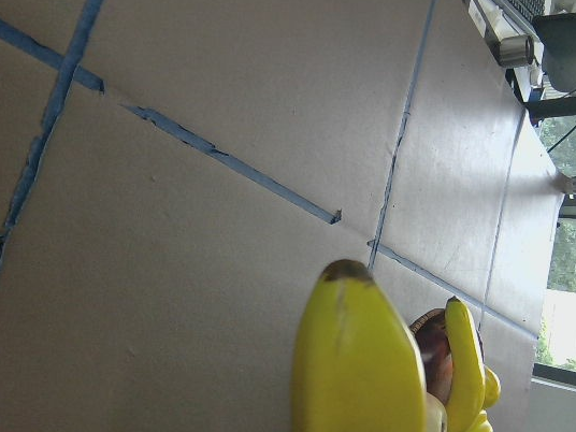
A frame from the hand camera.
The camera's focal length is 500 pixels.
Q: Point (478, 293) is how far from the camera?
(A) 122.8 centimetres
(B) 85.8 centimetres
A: (B)
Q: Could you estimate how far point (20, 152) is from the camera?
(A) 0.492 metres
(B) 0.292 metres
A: (B)
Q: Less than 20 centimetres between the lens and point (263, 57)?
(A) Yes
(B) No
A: (B)
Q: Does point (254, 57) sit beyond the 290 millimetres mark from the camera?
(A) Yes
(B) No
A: (A)
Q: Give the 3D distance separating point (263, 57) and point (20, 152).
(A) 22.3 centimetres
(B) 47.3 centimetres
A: (A)
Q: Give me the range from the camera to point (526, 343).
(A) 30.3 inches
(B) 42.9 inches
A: (B)
